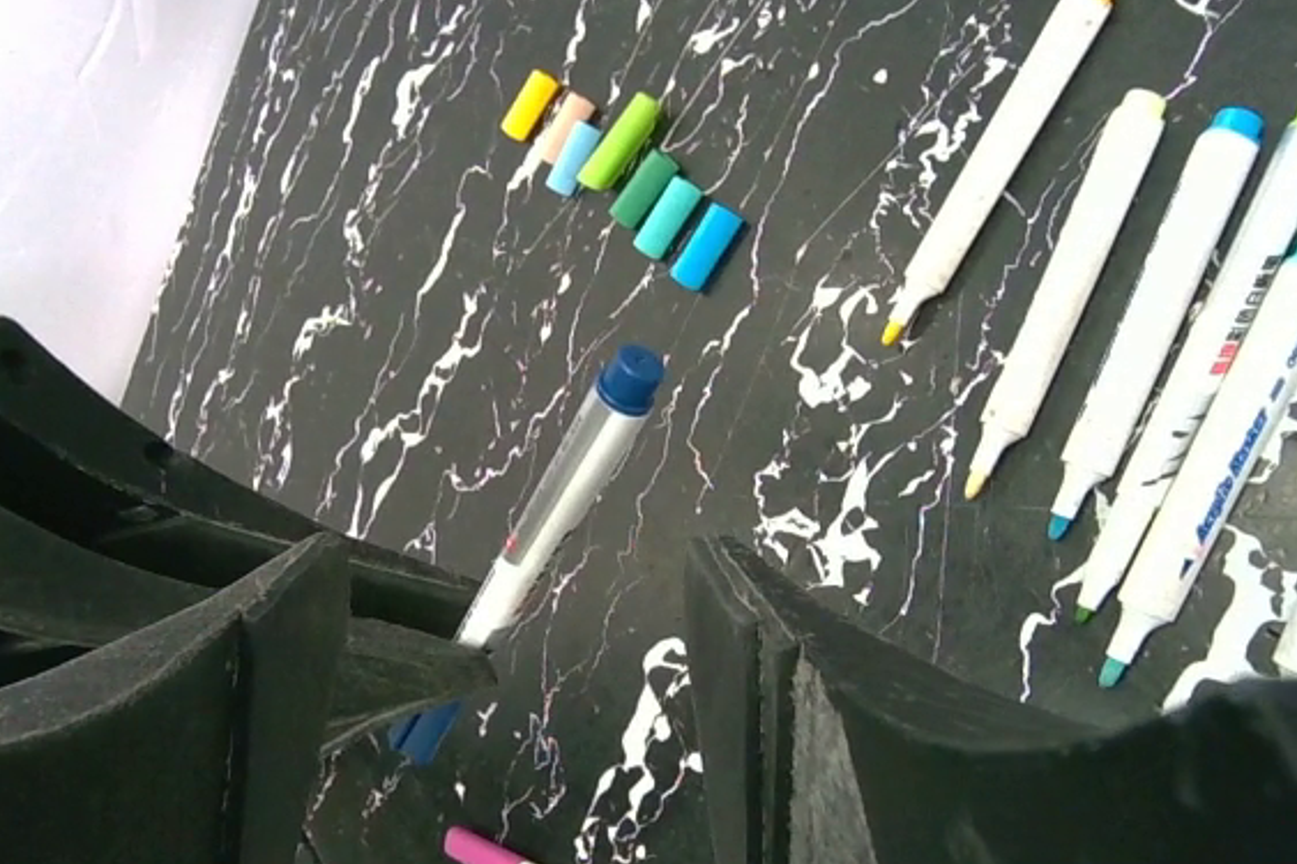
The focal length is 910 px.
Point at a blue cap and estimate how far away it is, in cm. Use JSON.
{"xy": [632, 379], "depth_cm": 14.8}
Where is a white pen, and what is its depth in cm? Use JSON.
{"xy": [1224, 150], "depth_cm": 21.5}
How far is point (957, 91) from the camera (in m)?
0.27
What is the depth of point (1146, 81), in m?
0.24
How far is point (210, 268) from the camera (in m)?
0.65
